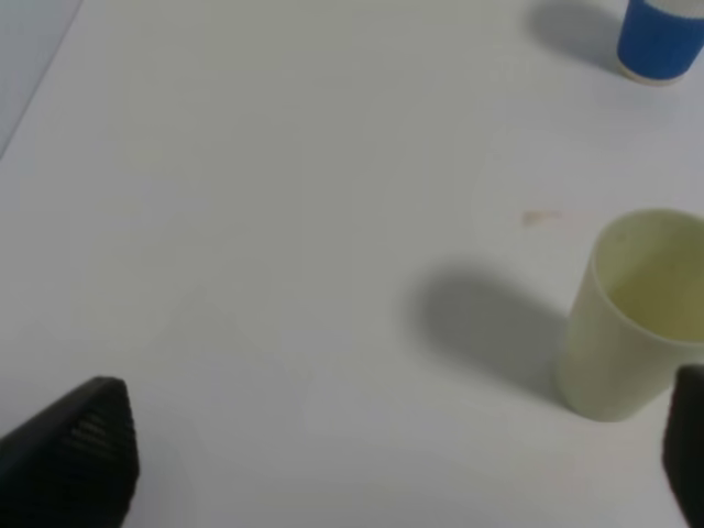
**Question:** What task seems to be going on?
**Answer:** The gripper seems to be getting ready to pick up or move a cup.

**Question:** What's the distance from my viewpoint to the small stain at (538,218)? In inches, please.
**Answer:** About 17.5 inches.

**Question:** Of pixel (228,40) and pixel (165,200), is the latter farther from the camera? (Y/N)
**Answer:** N.

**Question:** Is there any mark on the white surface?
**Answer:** Yes, there is a small, faint brownish smudge on it.

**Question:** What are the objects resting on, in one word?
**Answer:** Table

